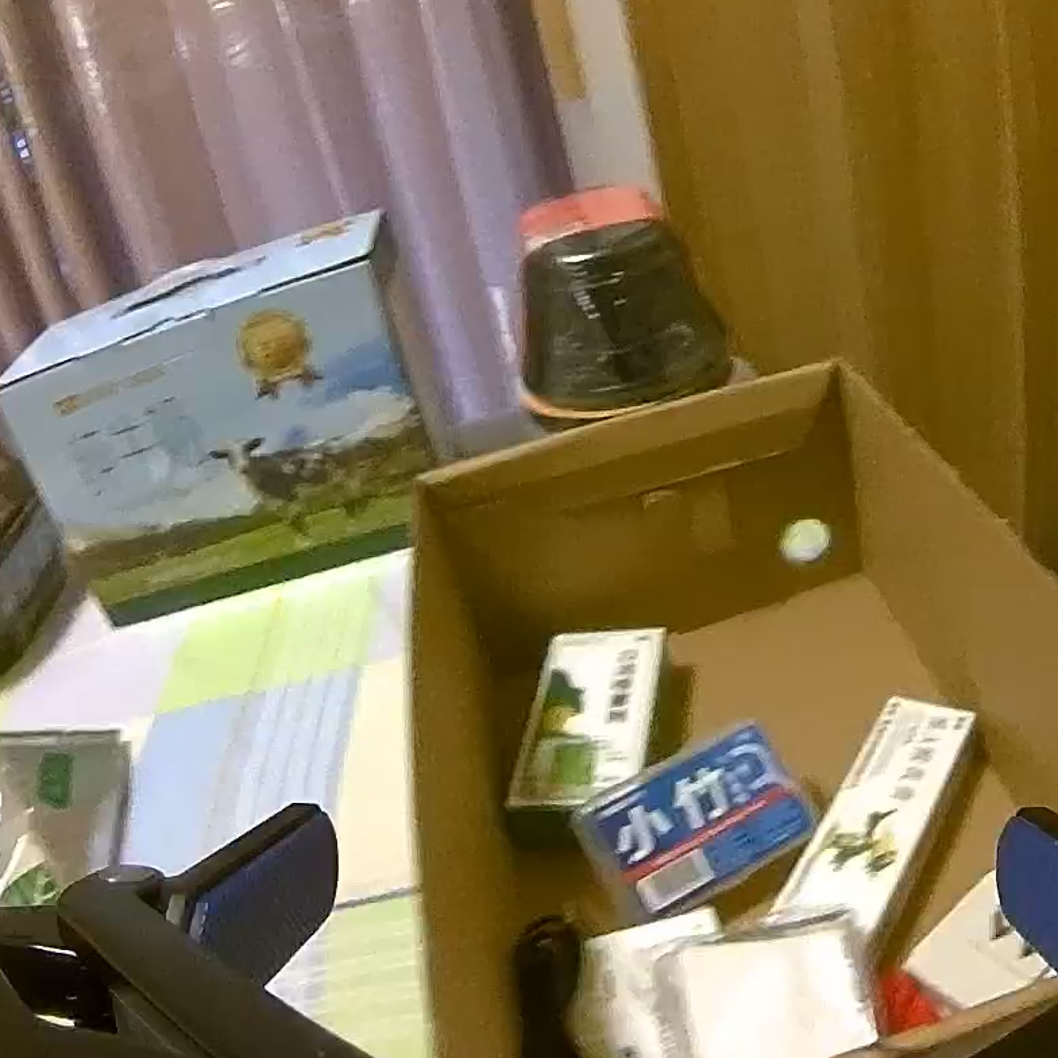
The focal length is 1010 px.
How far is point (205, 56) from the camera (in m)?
1.272
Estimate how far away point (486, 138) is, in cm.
139.7
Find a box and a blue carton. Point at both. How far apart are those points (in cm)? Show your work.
Box: at (950, 517), depth ≈ 38.7 cm
Blue carton: at (688, 829), depth ≈ 37.6 cm
Gap in the image plane ≈ 15.7 cm
Depth gap = 38.7 - 37.6 = 1.1 cm
Distance = sqrt(gap in the image plane^2 + depth gap^2) = sqrt(15.7^2 + 1.1^2) = 15.7 cm
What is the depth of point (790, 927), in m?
0.315
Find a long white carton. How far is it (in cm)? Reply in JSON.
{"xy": [880, 829], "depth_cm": 37.3}
